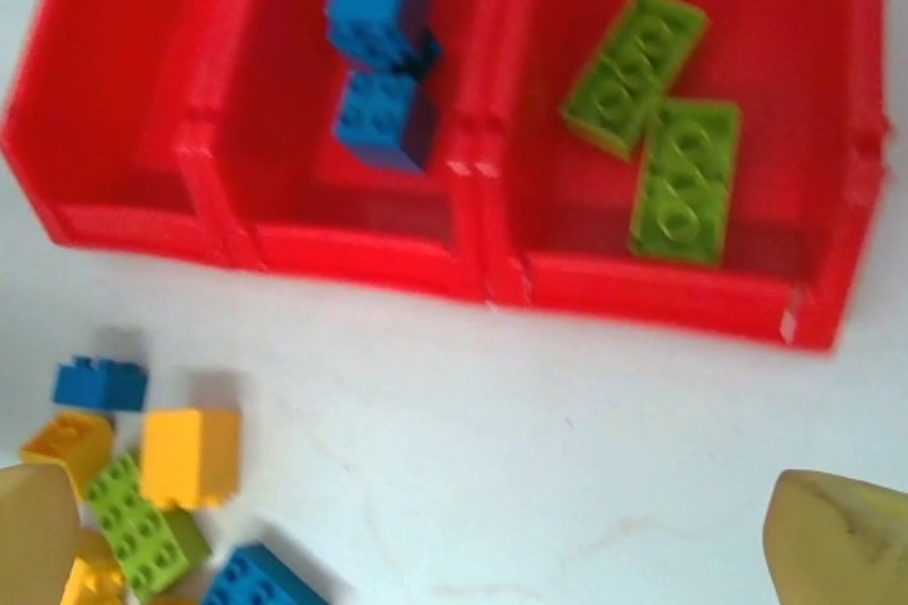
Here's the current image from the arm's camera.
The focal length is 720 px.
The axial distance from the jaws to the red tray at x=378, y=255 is 19.2 centimeters.
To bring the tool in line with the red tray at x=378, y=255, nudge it left.
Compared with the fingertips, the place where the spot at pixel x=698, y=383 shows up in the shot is higher.
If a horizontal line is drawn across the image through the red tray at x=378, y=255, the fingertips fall below it.
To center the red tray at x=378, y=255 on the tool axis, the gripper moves 1.6 centimeters left and 6.3 centimeters down.
